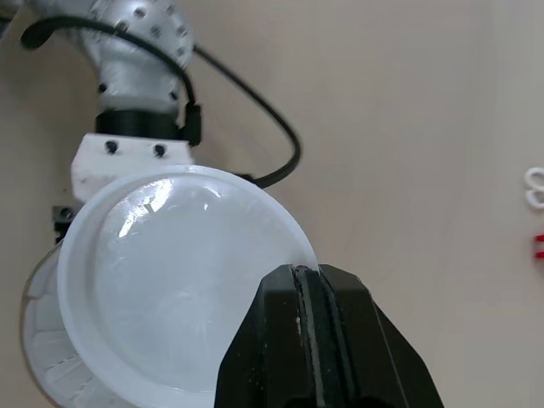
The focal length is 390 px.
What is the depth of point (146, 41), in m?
0.22
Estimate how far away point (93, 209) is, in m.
0.10
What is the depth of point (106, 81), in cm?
21.8
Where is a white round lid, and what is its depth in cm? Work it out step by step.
Position in the image: (168, 254)
Edges: (100, 378), (240, 178)
Size in the image = sqrt((240 - 100)^2 + (378 - 178)^2) = 244 px
True size ≈ 6.5 cm
Distance = focal length * true size / size in the image = 390 * 6.5 / 244 = 10.4 cm
